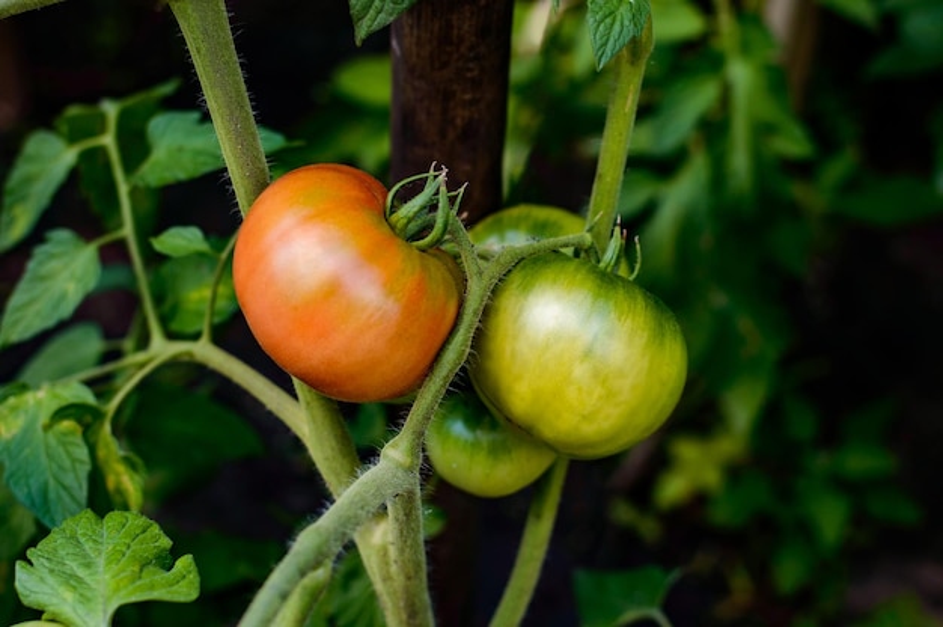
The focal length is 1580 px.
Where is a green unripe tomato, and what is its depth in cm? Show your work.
Position in the image: (579, 356)
Edge pixels: (487, 308), (674, 406)
Span in pixels = sqrt((674 - 487)**2 + (406 - 308)**2) = 211 px
Physical span ~ 6.8 cm
Distance from the camera = focal length * physical span / span in pixels = 1580 * 6.8 / 211 = 50.9 cm
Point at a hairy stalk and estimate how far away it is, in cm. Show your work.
Position in the image: (128, 223)
Edge pixels: (104, 103), (155, 344)
Span in pixels = sqrt((155 - 104)**2 + (344 - 103)**2) = 246 px
Physical span ~ 10.0 cm
Distance from the camera = focal length * physical span / span in pixels = 1580 * 10.0 / 246 = 64.2 cm
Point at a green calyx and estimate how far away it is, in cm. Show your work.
Position in the image: (424, 210)
Edge pixels: (404, 240), (446, 171)
Span in pixels = sqrt((446 - 404)**2 + (240 - 171)**2) = 81 px
Physical span ~ 2.5 cm
Distance from the camera = focal length * physical span / span in pixels = 1580 * 2.5 / 81 = 48.8 cm
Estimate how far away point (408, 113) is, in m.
0.604
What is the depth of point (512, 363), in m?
0.512
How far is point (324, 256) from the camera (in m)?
0.472
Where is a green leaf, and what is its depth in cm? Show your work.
Position in the image: (186, 149)
Edge pixels: (134, 172), (283, 137)
Span in pixels = sqrt((283 - 134)**2 + (172 - 137)**2) = 153 px
Physical span ~ 6.1 cm
Distance from the camera = focal length * physical span / span in pixels = 1580 * 6.1 / 153 = 63.0 cm
